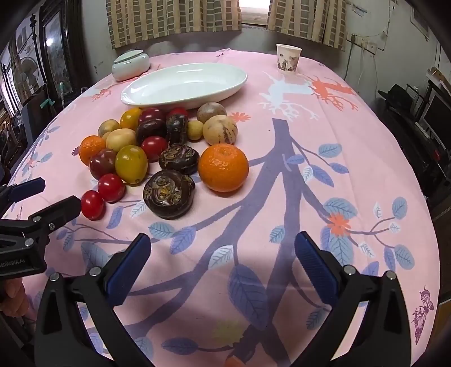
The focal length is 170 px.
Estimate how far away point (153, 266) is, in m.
0.124
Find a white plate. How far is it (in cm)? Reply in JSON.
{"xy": [188, 85], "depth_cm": 32.2}
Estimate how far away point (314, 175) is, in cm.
17.9
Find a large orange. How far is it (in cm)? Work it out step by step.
Pixel: (223, 168)
Opposite edges: (202, 154), (244, 180)
Apparent size = √((244 - 202)² + (180 - 154)²) = 49 px
Real size ≈ 4.4 cm
Distance = focal length × real size / apparent size = 170 × 4.4 / 49 = 15.3 cm
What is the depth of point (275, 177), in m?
0.179
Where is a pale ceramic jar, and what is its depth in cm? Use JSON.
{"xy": [134, 63], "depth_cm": 39.6}
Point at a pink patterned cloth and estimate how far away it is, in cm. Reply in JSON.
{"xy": [223, 289], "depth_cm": 11.5}
